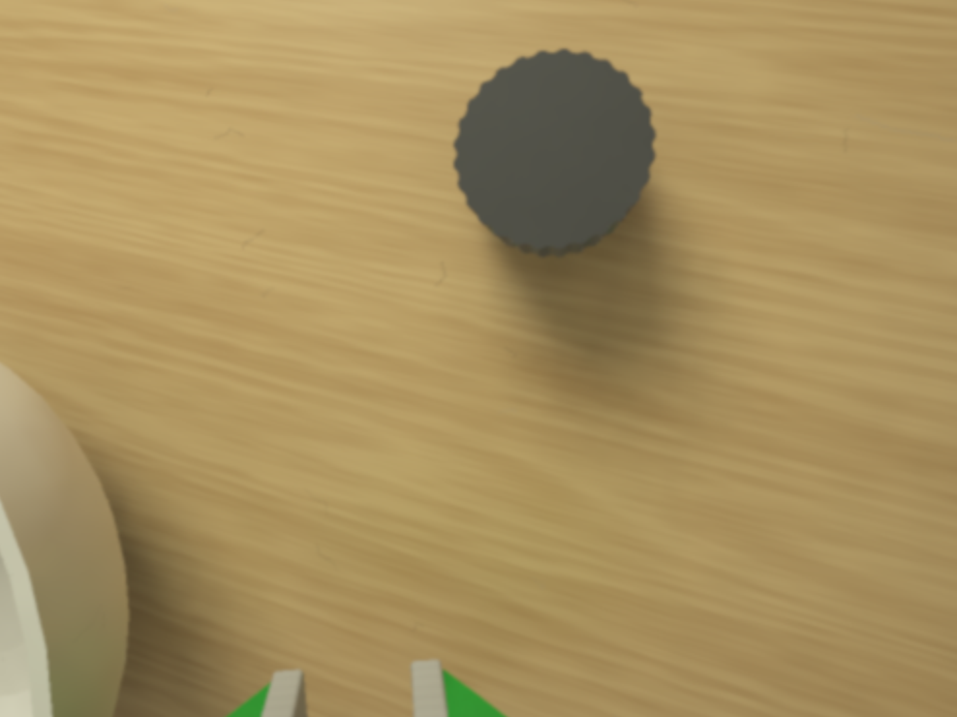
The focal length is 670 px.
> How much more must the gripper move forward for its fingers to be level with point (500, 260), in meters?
0.009m
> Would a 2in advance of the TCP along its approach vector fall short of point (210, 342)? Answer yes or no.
no
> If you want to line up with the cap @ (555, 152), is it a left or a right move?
right
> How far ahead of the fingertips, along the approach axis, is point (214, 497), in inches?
0.8in
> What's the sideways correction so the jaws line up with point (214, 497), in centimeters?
left by 2.9cm
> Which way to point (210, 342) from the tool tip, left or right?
left
